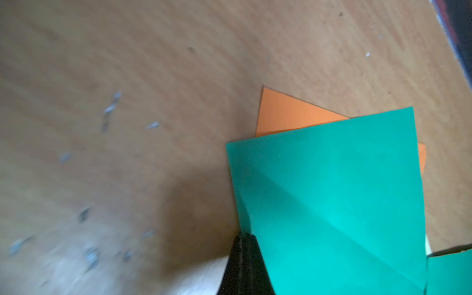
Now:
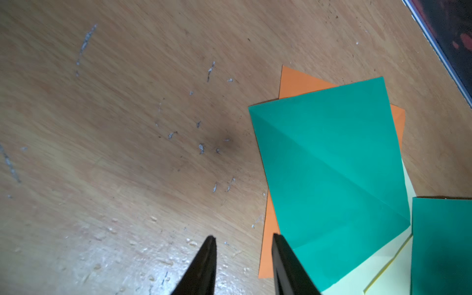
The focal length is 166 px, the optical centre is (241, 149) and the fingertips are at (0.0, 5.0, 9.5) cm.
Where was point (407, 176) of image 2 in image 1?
[426, 235]
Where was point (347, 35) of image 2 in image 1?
[354, 42]
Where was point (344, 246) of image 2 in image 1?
out of view
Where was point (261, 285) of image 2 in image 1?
out of view
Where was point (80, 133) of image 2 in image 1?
out of view
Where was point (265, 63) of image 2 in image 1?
[223, 91]
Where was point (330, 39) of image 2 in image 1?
[330, 49]
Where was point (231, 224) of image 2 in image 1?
out of view
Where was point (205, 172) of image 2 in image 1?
out of view
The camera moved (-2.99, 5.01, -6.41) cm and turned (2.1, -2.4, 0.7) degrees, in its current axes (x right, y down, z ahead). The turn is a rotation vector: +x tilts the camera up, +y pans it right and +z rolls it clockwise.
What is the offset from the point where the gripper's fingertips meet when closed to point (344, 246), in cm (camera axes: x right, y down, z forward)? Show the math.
Same point in image 1: out of view, so can't triangulate
Estimated depth ~ 18.7 cm
Right of the camera ~ 11.6 cm
Down from the camera ~ 10.2 cm
From the fingertips = (right, down, depth) - fingertips = (11.6, 10.2, 18.7) - (0.0, 5.0, 9.5) = (11.6, 5.2, 9.2) cm
If I closed now, would that point be between the fingertips? no
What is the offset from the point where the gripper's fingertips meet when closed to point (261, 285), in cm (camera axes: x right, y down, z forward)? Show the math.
Same point in image 1: out of view, so can't triangulate
Estimated depth ~ 15.5 cm
Right of the camera ~ 1.8 cm
Down from the camera ~ 11.9 cm
From the fingertips = (right, down, depth) - fingertips = (1.8, 11.9, 15.5) - (0.0, 5.0, 9.5) = (1.8, 6.9, 6.0) cm
If I closed now, would that point be between the fingertips? no
